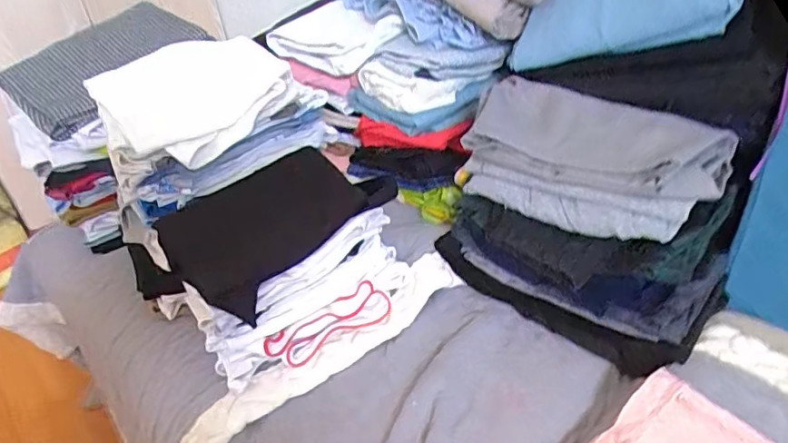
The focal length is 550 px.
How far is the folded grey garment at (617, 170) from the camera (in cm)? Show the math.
Edges: (464, 135), (719, 196)
True span: about 25.7 cm
Span in the image = sqrt((719 - 464)^2 + (196 - 135)^2) = 262 px
Distance = focal length * true span / span in the image = 550 * 25.7 / 262 = 54.0 cm
